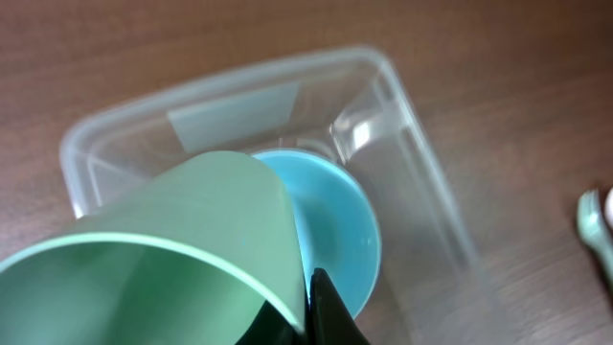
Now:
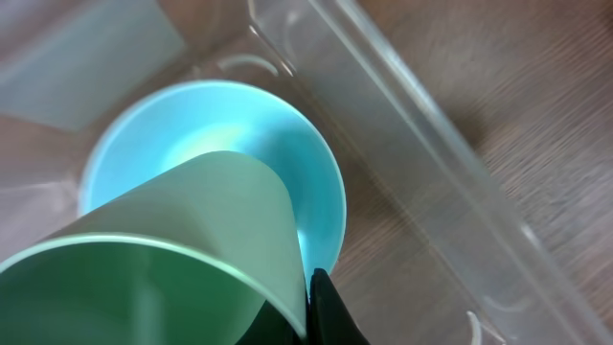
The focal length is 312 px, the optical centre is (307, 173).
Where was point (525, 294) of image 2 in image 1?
out of view
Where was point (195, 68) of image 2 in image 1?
[280, 139]
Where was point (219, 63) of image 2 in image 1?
[298, 141]
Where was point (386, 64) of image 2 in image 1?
[412, 182]
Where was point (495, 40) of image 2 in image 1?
[489, 191]
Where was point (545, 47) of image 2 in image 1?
[521, 207]
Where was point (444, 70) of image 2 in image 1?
[451, 199]
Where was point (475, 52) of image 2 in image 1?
[474, 194]
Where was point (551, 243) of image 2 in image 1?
out of view
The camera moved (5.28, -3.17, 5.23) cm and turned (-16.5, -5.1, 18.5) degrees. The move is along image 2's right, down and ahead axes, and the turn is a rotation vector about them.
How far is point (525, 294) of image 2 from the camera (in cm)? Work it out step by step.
Match in image 1: out of view, so can't triangulate
Estimated depth ≈ 22.6 cm
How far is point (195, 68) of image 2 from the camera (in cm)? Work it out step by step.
Match in image 1: (280, 139)
Lens distortion: small
Corrected for the turn = (280, 139) rotated by (16.5, 5.1, -18.5) degrees = (281, 51)
Disparity in x = 281 − 195 = 86 px
Pixels from centre = 281 − 307 = -26 px
Depth = (focal length × move right − pixels from centre × move ahead) / disparity = (312 × 5.28 − (-26) × 5.23) / 86 = (1647.36 − (-135.98)) / 86 = 1783.34 / 86 = 20.7 cm
